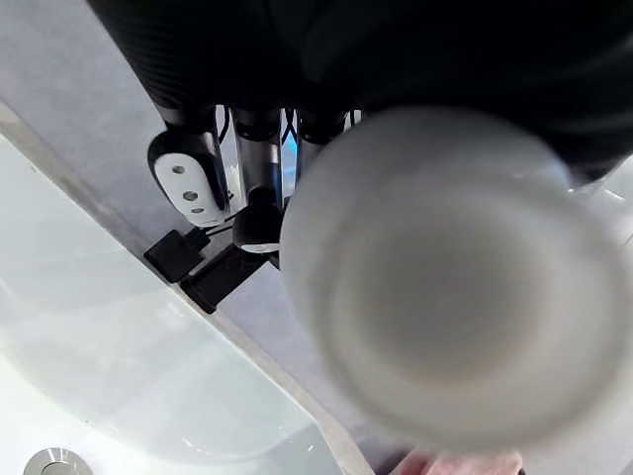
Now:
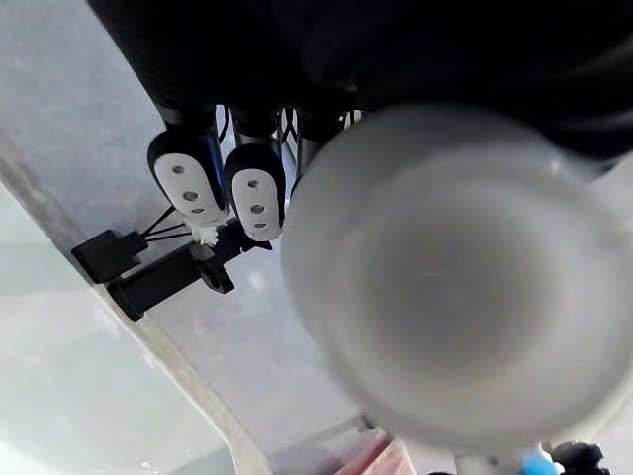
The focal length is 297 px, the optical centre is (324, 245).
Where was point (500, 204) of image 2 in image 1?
moved
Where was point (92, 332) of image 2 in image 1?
[176, 328]
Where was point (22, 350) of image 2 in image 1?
[118, 353]
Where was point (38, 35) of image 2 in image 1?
[69, 51]
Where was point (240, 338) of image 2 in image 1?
hidden
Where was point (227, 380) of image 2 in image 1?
[300, 362]
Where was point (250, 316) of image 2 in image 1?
hidden
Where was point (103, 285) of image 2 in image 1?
[176, 284]
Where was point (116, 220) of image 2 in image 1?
[173, 221]
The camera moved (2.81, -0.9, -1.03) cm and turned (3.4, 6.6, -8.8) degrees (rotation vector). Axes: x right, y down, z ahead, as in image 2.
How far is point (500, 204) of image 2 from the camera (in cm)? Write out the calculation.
Match in image 1: it moved, so can't triangulate
Depth by eye ≈ 6.0 cm
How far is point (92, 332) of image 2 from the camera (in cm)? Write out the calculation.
Match in image 1: (176, 328)
Lens distortion: small
Corrected for the turn = (176, 328) rotated by (-3.4, -6.6, 8.8) degrees = (114, 325)
Disparity in x = 114 - 92 = 22 px
Pixels from centre = 114 - 324 = -210 px
Depth = (focal length · move right - pixels from centre · move ahead) / disparity = (297 · 2.81 - (-210) · (-1.03)) / 22 = (834.57 - 216.3) / 22 = 618.27 / 22 = 28.1 cm
